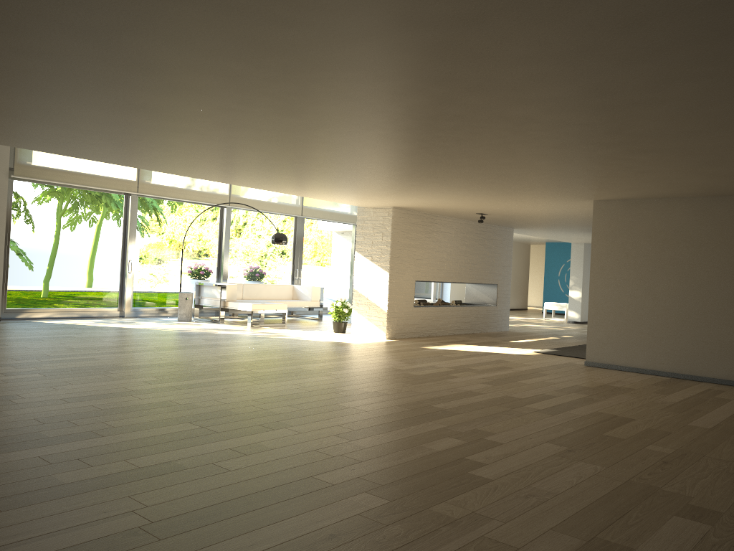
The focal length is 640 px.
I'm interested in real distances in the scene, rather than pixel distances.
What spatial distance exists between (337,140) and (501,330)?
787 cm

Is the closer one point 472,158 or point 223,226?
point 472,158

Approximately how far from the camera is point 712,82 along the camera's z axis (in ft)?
10.0

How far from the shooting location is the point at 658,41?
2580 mm

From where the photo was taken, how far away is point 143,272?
10.9 metres

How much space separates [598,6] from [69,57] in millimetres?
2476

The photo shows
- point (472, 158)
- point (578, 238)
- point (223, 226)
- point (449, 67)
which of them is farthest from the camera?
point (578, 238)

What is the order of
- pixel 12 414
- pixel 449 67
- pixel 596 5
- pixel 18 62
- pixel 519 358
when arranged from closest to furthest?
pixel 596 5, pixel 449 67, pixel 18 62, pixel 12 414, pixel 519 358

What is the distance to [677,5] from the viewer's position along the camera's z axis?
2.24m

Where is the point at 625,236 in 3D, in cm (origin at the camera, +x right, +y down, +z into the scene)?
(295, -35, 725)

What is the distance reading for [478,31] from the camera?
2574mm

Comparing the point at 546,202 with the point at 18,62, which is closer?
the point at 18,62

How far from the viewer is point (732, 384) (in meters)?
6.48

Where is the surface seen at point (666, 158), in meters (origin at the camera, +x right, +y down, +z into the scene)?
(2.29, -0.83, 4.87)

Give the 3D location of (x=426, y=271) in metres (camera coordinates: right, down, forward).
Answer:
(0.93, 0.07, 10.01)

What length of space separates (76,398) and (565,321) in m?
13.6

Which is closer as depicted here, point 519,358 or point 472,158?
point 472,158

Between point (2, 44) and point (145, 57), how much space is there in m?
0.65

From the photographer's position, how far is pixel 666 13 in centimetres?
231

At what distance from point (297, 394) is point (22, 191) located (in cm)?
682

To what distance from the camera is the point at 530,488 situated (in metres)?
2.95

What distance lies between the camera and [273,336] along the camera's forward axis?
900 centimetres

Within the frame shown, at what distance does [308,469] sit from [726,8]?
257cm
